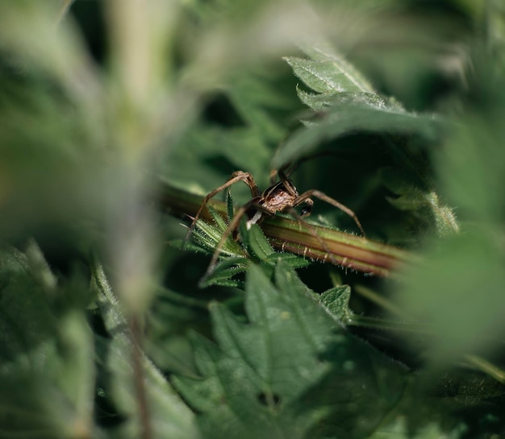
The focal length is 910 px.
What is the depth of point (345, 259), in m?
0.176
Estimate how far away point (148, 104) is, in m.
0.202
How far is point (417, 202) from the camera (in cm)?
18.0
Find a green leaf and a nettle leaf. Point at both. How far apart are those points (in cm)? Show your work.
Green leaf: pixel (352, 123), depth: about 15.1 cm
Nettle leaf: pixel (124, 377), depth: about 16.2 cm
Gap across the image: about 5.9 cm
Depth gap = 16.2 - 15.1 = 1.1 cm
Distance = sqrt(gap across the image^2 + depth gap^2) = sqrt(5.9^2 + 1.1^2) = 6.0 cm
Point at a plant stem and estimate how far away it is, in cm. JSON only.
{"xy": [303, 236], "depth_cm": 17.7}
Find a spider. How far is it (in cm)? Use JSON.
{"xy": [269, 206], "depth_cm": 18.5}
